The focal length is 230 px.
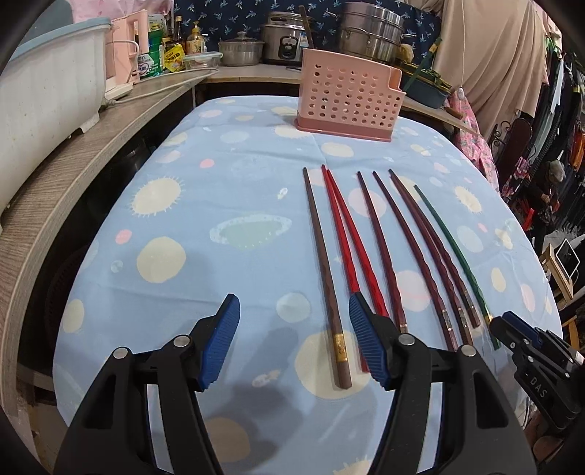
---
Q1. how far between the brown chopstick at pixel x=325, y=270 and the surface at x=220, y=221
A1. Around 4.2 inches

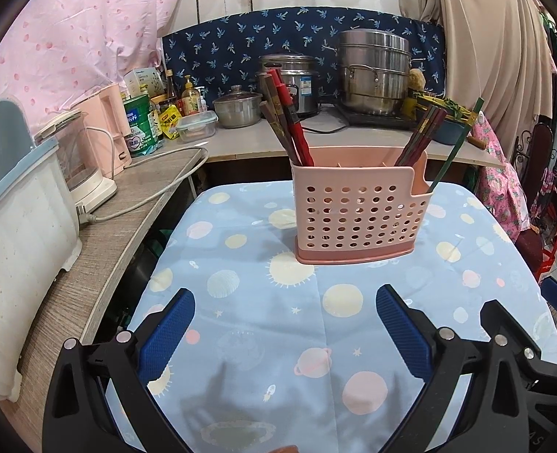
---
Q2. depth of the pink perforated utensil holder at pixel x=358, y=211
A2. Around 10.0 inches

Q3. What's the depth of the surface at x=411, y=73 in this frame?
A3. Around 25.4 inches

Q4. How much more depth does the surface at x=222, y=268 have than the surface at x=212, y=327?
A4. Around 2.8 inches

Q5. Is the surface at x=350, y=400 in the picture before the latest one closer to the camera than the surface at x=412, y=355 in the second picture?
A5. No

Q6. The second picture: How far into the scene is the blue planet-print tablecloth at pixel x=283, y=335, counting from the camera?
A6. Around 9.1 inches

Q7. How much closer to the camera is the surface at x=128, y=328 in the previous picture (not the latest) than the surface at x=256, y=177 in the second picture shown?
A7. 21.5 inches

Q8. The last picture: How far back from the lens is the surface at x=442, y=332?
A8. Around 2.4 inches

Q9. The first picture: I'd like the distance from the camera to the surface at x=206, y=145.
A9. Around 11.6 inches

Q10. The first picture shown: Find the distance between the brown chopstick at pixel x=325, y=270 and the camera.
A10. Around 7.1 inches

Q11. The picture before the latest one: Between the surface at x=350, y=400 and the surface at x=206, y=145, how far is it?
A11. Around 13.5 inches

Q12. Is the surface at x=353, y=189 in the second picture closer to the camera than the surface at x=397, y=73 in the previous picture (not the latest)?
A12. Yes

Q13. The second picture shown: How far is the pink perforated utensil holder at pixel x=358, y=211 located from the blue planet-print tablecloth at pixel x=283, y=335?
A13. Around 6.6 inches

